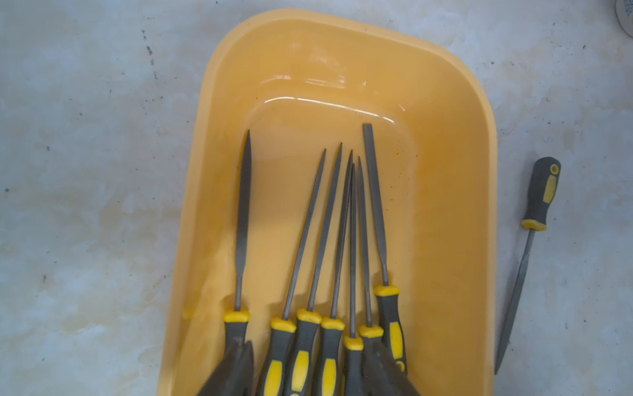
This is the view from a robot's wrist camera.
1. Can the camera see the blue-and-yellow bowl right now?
No
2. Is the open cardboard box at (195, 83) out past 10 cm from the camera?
This photo doesn't show any open cardboard box.
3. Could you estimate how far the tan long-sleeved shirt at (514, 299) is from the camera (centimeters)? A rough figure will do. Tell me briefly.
I can't spot any tan long-sleeved shirt.
